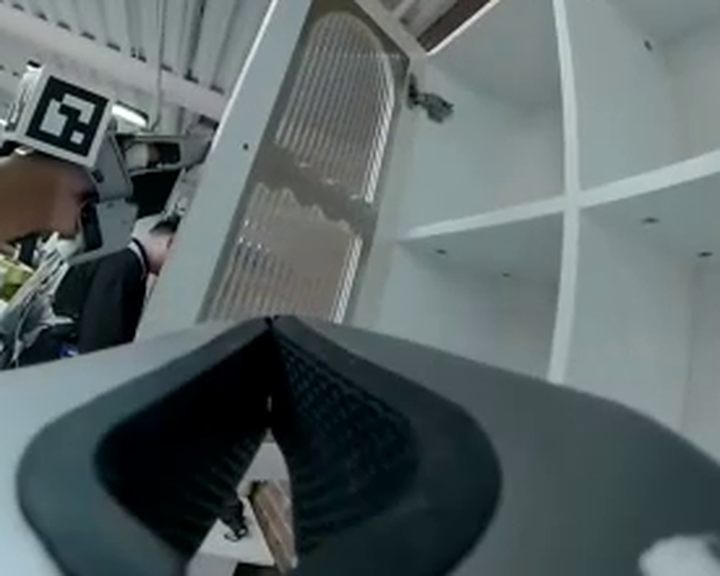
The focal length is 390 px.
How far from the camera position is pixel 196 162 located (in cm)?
34.4

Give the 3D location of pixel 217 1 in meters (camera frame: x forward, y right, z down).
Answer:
(1.766, -0.806, -1.632)

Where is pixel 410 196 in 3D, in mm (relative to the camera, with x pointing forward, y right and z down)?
(542, 72, -121)

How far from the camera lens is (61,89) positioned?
0.722 ft

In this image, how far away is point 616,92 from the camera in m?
0.370

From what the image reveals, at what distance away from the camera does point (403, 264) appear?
525 millimetres

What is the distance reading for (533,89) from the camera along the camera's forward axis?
60.0 centimetres

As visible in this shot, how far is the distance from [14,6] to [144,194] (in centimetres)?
378.0

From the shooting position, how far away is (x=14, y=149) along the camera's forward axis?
23.2 cm

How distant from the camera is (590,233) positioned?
1.048ft

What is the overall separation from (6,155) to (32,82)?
0.069 meters

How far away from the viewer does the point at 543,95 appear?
1.993 ft

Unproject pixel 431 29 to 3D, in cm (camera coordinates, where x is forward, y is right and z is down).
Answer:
(129.1, 31.6, -94.6)

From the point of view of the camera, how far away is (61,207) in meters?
0.273

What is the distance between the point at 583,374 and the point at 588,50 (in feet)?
1.039

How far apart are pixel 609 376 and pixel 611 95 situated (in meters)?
0.275

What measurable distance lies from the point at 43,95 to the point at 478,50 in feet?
1.922

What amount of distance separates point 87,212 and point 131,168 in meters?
0.056
